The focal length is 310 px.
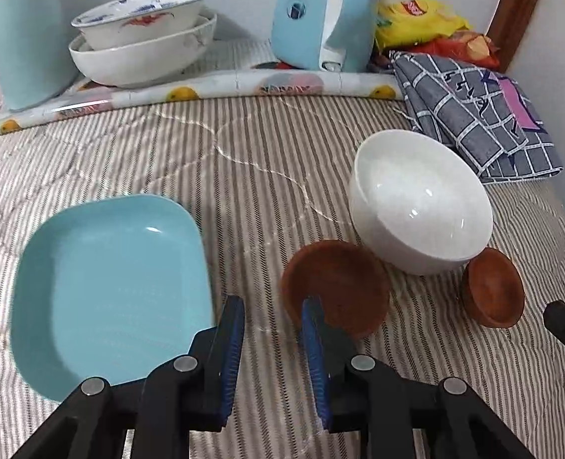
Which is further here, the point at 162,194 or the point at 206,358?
the point at 162,194

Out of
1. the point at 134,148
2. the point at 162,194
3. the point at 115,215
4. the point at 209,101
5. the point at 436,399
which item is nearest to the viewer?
the point at 436,399

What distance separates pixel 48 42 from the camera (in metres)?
0.26

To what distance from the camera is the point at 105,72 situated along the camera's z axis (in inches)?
10.37

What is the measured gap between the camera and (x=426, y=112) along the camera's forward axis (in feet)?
1.03

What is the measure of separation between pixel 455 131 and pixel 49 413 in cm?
44.6

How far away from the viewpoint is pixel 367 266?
20.4 centimetres

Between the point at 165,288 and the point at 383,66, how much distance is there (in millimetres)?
411

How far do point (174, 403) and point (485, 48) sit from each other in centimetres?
53.0

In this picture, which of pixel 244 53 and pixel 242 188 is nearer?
pixel 242 188

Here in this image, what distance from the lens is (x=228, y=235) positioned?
0.23m

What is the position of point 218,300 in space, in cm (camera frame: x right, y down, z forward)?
(-4.4, 4.9, 20.7)

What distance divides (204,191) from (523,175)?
0.41 metres

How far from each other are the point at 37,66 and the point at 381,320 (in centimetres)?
47.9

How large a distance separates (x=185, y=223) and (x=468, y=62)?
447 millimetres

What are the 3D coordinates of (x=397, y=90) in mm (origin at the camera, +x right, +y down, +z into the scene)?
(149, -179, 347)

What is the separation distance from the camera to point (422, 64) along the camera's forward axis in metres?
0.31

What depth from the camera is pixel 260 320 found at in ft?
0.66

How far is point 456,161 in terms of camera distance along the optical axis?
232mm

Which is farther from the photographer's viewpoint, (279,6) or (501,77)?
(501,77)

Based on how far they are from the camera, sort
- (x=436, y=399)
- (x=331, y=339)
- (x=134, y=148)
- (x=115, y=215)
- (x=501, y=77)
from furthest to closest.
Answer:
(x=501, y=77)
(x=134, y=148)
(x=115, y=215)
(x=331, y=339)
(x=436, y=399)

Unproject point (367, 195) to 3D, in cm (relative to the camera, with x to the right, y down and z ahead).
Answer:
(6.7, -2.7, 23.4)

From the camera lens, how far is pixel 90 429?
48 millimetres
